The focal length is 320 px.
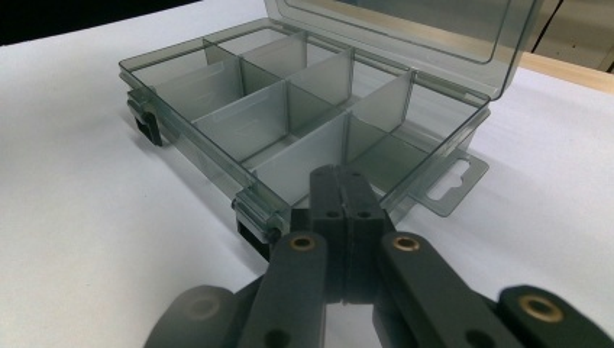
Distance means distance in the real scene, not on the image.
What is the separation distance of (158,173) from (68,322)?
8.9 cm

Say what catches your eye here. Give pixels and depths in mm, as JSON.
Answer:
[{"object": "box", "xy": [239, 109], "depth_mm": 171}]

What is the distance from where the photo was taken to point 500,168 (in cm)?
19.0

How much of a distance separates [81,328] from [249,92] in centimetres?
16.1

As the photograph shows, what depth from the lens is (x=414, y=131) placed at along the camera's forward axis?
0.695 ft

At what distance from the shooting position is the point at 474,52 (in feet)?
0.524

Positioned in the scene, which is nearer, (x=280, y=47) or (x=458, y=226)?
(x=458, y=226)

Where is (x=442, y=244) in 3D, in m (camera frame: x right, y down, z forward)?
(0.066, 0.034, 0.152)

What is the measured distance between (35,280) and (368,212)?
0.156 m

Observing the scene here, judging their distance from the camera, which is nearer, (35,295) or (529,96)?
(35,295)

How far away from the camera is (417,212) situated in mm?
166

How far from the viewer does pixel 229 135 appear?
175 mm

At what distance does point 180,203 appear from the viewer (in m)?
0.173

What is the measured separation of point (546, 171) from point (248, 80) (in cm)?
19.7

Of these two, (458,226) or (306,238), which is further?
(458,226)

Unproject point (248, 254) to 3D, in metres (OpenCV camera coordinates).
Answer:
(-0.028, 0.038, 0.150)

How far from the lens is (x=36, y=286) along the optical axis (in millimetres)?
139

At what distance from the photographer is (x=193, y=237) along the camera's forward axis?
6.20 inches
